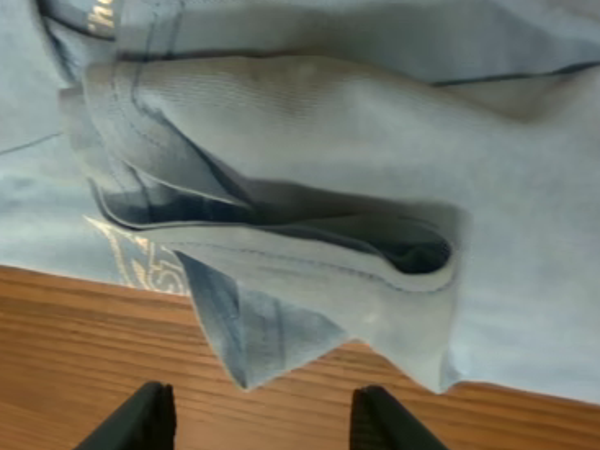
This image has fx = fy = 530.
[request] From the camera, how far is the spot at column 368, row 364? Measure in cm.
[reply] around 24.0 cm
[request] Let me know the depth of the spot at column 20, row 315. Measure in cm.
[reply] around 24.9 cm
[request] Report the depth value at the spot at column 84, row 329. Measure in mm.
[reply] around 250 mm
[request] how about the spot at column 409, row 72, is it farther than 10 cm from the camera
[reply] yes
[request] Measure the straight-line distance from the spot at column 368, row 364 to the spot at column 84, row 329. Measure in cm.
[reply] around 13.5 cm
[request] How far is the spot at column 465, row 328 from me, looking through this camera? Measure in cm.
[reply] around 18.4 cm
